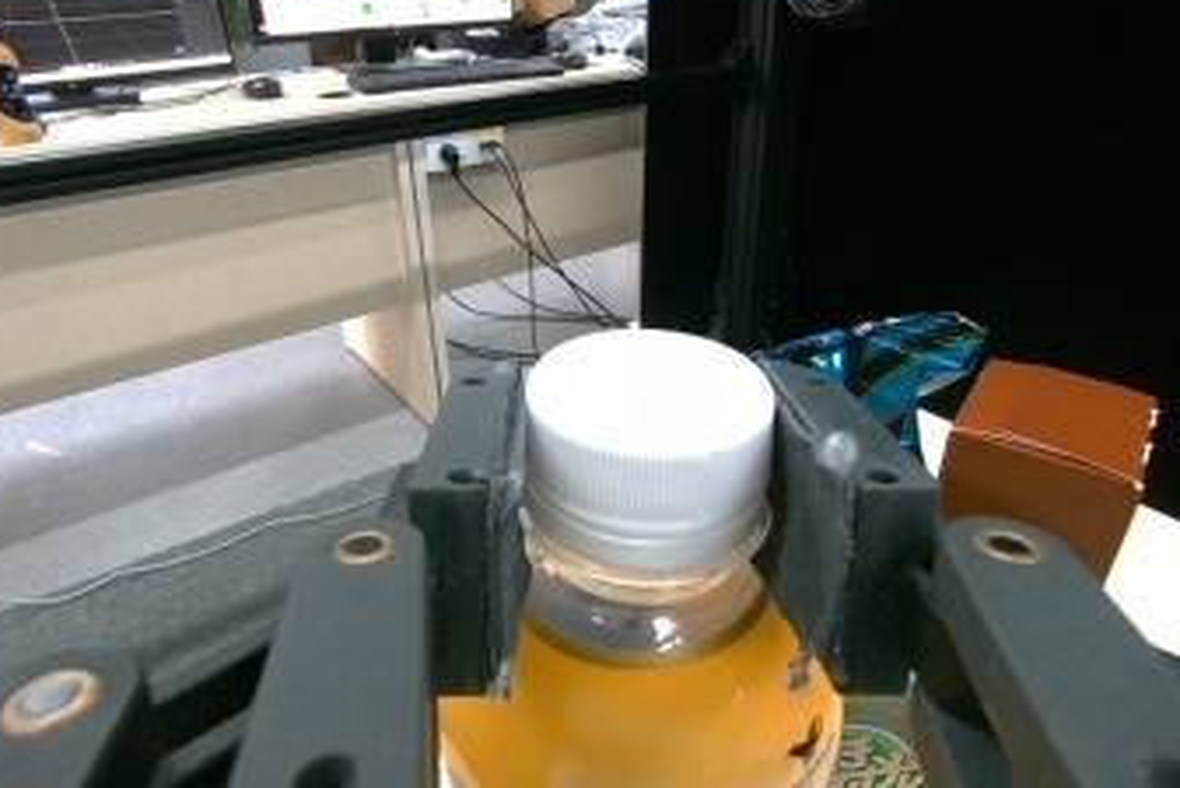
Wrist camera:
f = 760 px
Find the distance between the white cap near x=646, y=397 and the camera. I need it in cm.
8.7 cm
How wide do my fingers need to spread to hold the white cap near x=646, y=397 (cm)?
2.7 cm
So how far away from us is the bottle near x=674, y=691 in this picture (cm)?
8.0 cm
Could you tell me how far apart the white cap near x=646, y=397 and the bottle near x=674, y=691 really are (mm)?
32 mm
